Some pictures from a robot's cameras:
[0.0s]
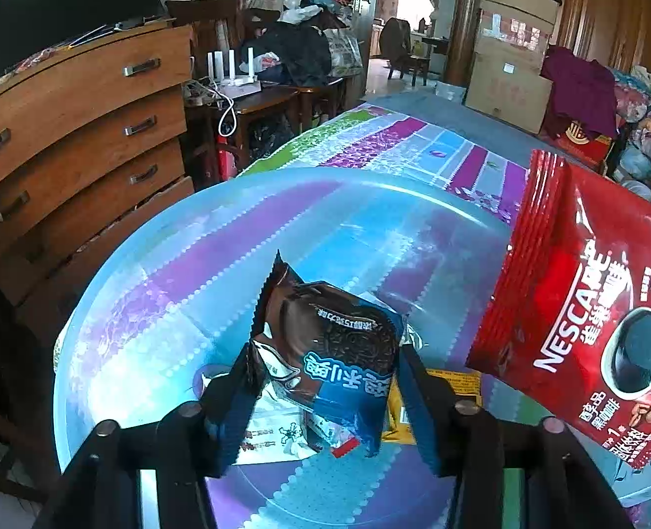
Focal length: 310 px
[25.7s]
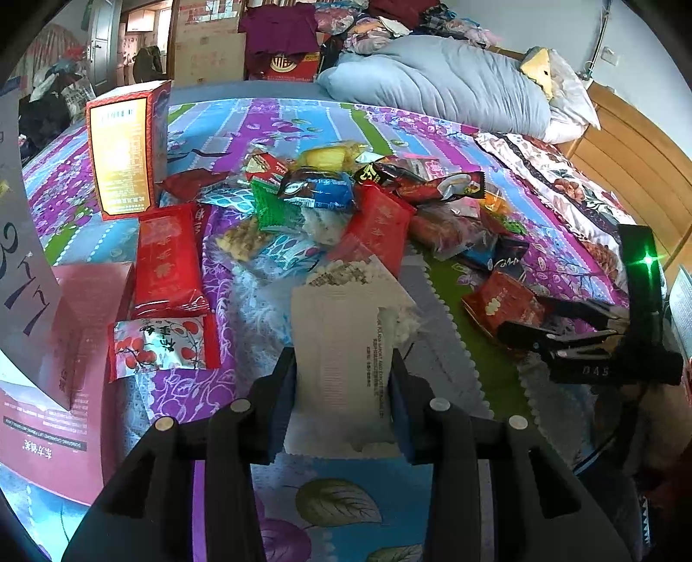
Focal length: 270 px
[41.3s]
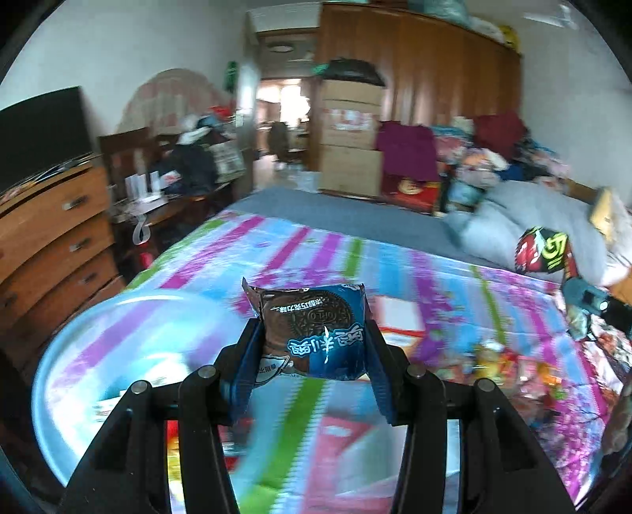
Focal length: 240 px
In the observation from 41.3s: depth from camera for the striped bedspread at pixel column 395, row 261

75.2 cm

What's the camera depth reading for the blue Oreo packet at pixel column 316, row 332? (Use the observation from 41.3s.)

10.4 cm

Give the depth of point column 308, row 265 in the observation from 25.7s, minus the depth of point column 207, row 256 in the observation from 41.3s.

-43.4 cm

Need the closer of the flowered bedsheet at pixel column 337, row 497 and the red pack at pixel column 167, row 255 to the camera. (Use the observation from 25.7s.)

the flowered bedsheet

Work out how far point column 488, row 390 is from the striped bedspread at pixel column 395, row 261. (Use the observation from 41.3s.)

72.4 cm

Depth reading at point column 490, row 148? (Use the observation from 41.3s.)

124.4 cm

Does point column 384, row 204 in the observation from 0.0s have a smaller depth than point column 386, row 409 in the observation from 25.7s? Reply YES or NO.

NO

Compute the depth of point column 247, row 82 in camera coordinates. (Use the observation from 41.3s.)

180.7 cm

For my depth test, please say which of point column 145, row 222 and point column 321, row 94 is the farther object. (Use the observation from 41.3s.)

point column 321, row 94

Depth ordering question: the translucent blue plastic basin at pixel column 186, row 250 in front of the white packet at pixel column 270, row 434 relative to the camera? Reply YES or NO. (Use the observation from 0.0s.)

NO

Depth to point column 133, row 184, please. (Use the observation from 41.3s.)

109.3 cm

